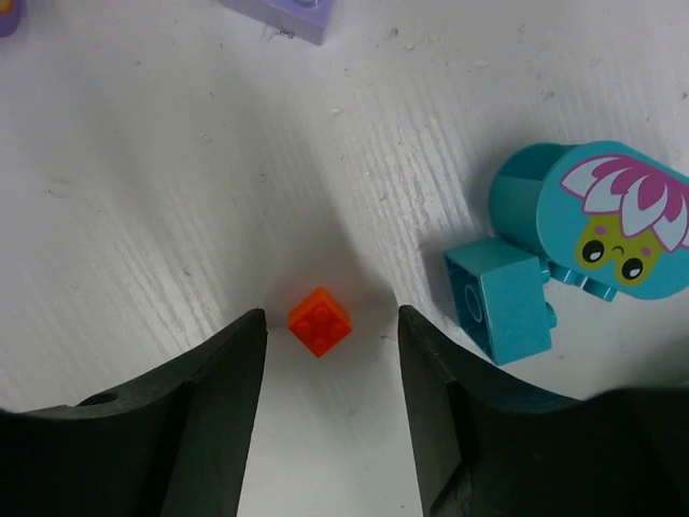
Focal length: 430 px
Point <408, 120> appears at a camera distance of 141 millimetres.
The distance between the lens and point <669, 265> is 129 millimetres.
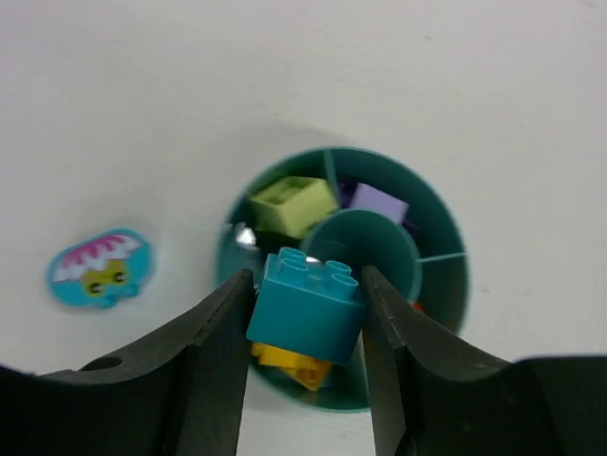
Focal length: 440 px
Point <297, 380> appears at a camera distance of 273 millimetres.
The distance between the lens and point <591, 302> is 374 millimetres.
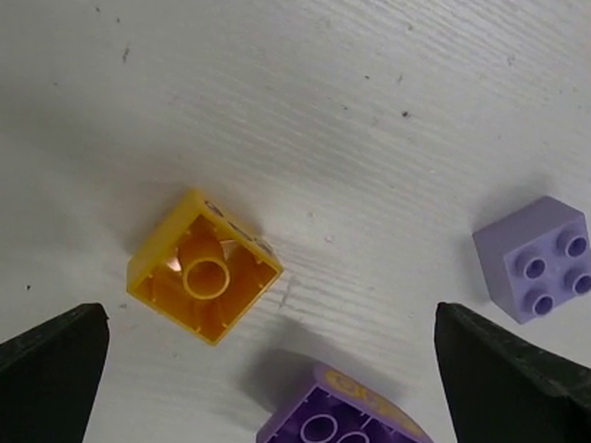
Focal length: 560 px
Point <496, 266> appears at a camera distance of 193 millimetres.
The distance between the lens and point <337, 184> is 181 millimetres.
